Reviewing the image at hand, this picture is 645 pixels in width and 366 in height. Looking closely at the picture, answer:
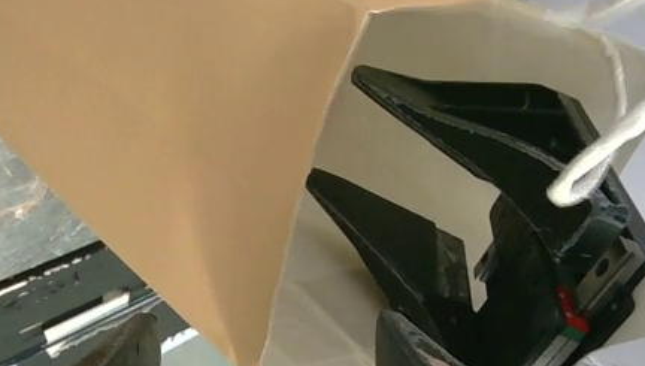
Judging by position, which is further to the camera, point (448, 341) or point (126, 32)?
point (448, 341)

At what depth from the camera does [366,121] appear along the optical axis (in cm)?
30.2

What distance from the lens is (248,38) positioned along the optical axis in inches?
6.46

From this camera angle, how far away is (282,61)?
15.8 centimetres

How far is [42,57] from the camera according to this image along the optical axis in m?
0.234

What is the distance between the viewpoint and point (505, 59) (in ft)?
0.871

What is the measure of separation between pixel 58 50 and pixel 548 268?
18.4cm

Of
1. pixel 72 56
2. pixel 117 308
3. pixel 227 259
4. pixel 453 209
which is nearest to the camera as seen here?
pixel 227 259

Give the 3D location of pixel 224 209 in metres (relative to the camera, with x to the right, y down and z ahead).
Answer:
(-0.027, 0.008, 0.176)

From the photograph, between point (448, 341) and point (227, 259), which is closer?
point (227, 259)

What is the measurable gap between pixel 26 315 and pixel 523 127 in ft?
1.132

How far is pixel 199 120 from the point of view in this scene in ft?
0.586

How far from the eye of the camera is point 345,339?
9.24 inches

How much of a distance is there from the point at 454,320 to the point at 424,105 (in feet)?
0.265

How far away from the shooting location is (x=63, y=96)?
227 mm

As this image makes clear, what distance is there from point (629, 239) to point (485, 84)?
0.291ft

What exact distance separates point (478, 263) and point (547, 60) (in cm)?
8.3

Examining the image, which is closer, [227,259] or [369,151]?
[227,259]

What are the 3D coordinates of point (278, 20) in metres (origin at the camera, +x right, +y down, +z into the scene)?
(-0.011, -0.039, 0.158)

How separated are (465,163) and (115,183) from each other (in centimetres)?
11.9

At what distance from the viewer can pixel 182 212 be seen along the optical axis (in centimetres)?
18.8

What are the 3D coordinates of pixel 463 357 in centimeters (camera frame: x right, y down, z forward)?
(5.0, 6.3, 23.1)

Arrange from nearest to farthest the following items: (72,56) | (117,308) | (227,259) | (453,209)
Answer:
(227,259)
(72,56)
(453,209)
(117,308)
